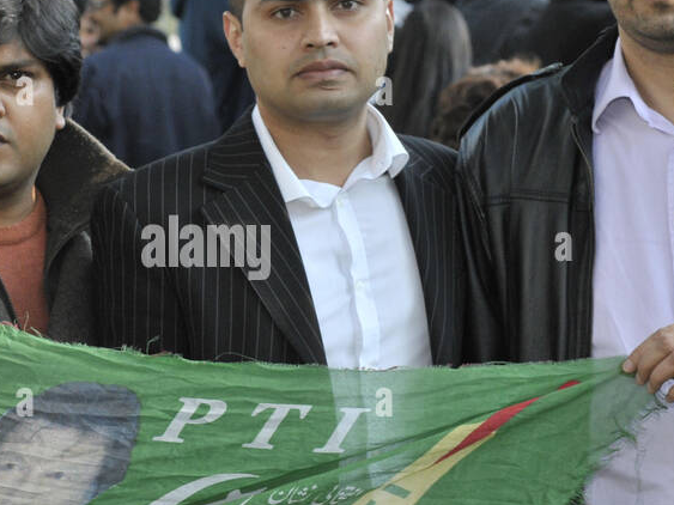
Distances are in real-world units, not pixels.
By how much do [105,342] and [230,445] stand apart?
1.30 ft

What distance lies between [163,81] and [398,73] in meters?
1.36

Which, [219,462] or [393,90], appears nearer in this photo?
[219,462]

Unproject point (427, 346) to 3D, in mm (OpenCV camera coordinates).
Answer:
(185, 192, 3716)

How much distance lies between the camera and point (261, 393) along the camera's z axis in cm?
357

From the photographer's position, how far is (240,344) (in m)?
3.68

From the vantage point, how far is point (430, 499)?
11.9 ft

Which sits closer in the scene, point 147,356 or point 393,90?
point 147,356

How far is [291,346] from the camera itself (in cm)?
366

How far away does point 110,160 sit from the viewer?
412cm

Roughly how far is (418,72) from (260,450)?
176 inches

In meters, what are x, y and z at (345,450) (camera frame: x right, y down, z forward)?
(0.02, 0.39, 3.60)

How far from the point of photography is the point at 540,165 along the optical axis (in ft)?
12.2

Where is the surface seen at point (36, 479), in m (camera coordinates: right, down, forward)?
(-0.61, 0.46, 3.61)

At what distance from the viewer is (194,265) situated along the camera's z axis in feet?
12.1

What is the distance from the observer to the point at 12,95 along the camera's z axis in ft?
12.8

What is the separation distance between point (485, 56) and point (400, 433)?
17.3 feet

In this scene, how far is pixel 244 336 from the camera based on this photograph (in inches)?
145

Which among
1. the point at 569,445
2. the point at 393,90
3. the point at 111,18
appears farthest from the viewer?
the point at 111,18

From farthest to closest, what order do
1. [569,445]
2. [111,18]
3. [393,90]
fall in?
[111,18], [393,90], [569,445]

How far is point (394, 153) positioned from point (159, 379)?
0.70 metres

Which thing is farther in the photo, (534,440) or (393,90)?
(393,90)

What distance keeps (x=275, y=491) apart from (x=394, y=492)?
0.24 metres
